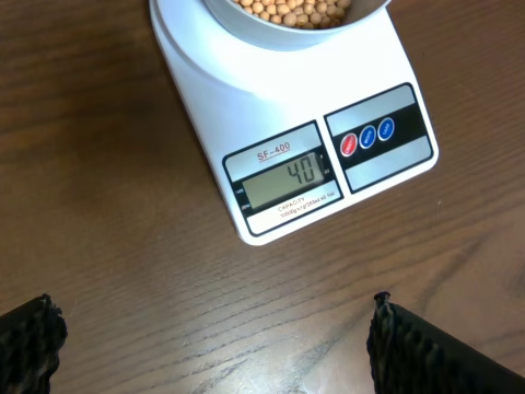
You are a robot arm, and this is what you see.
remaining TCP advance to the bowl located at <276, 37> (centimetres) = 11.9
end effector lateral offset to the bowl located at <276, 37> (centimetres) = 2.9 to the right
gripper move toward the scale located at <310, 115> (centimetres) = 5.9 to the right, 1.9 up and 15.8 forward
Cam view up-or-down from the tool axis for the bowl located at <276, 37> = up
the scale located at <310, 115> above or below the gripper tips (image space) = above
